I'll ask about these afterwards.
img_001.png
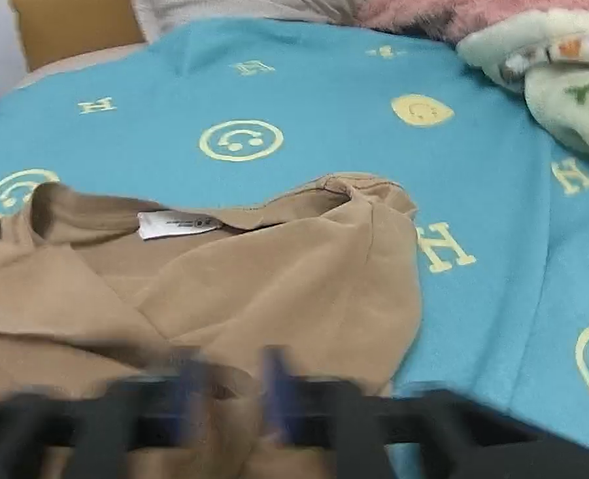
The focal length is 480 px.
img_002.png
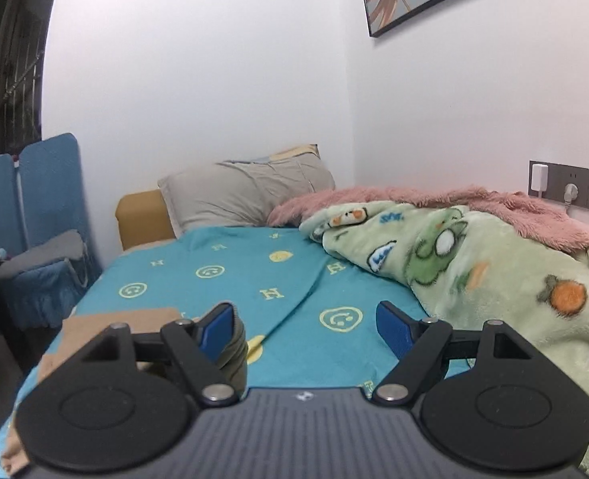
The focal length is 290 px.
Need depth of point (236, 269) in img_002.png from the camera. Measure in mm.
736 mm
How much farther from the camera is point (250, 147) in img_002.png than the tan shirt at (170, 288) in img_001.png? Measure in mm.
1047 mm
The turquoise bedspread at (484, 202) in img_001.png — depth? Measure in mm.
363 mm
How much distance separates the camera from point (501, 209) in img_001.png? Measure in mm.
356 mm
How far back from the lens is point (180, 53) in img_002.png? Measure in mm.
1095 mm
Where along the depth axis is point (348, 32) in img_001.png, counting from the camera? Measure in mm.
670 mm
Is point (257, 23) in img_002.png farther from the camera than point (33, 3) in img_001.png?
yep
